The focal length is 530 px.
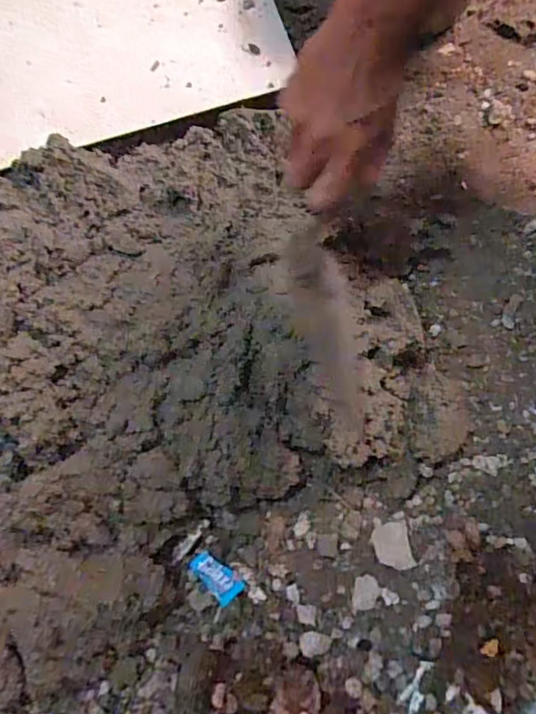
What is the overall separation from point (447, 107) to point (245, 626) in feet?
1.963

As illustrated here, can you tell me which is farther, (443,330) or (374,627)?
(443,330)

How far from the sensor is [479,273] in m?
0.541

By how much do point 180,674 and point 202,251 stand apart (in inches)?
15.08

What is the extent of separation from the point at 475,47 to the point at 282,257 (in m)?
0.406

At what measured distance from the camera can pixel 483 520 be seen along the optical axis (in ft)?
1.621

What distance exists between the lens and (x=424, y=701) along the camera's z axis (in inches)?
18.51

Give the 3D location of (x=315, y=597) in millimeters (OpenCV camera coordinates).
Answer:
(45, 206, 490)

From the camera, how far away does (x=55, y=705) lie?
0.504 meters

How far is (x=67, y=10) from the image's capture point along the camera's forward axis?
0.640 metres

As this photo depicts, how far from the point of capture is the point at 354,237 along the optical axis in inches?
21.22

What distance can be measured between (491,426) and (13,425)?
17.87 inches

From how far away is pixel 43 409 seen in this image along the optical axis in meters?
0.522

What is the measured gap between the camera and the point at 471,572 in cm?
48.7

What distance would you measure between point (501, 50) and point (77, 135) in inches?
21.21

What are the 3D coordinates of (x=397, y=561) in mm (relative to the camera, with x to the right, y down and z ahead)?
(120, 182, 494)

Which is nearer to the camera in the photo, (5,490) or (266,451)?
(266,451)

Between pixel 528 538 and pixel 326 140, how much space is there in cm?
39.9

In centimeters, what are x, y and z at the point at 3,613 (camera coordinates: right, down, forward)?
(-21.6, 20.9, 49.7)

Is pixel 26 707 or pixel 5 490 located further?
pixel 5 490

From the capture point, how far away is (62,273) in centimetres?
56.6
